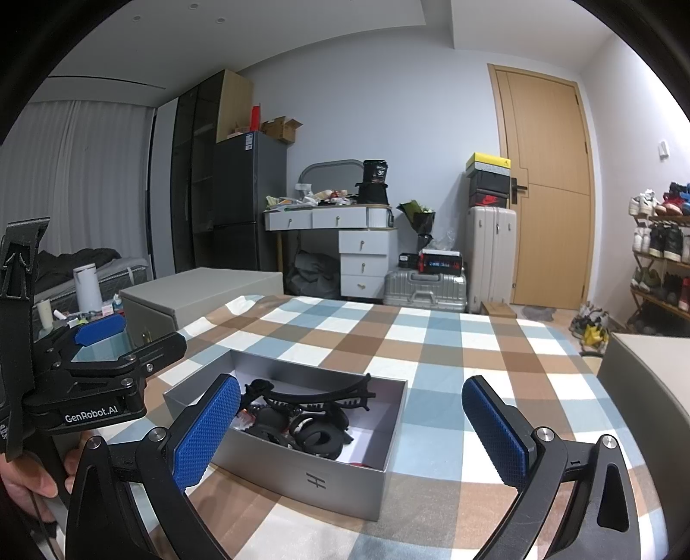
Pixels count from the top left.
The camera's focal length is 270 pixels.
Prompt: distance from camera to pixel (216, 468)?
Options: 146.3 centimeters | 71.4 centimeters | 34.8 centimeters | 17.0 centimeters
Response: 17.0 centimeters

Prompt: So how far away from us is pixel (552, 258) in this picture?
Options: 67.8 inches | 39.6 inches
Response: 67.8 inches

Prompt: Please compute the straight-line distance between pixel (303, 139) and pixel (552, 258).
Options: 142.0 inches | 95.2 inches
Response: 95.2 inches

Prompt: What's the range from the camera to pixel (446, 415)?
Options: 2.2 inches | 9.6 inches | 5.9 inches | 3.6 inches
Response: 9.6 inches

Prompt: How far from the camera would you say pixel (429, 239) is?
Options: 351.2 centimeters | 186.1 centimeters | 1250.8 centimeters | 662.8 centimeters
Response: 186.1 centimeters

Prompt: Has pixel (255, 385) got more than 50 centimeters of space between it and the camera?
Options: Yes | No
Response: No

